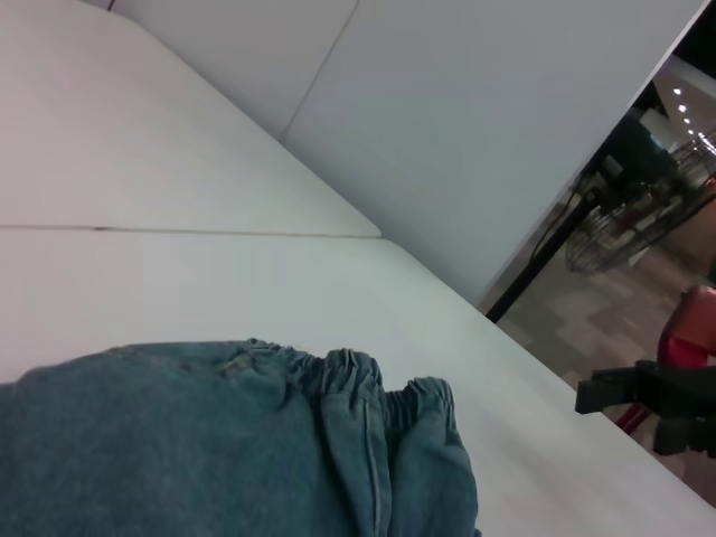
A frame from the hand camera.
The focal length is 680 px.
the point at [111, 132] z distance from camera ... 64.2 centimeters
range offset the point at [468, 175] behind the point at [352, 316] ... 26.0 centimeters
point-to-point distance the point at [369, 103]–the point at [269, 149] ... 14.7 centimeters
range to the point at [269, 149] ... 90.1 centimeters
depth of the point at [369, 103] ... 90.6 centimeters
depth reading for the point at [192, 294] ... 47.1 centimeters
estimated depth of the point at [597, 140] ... 78.5 centimeters
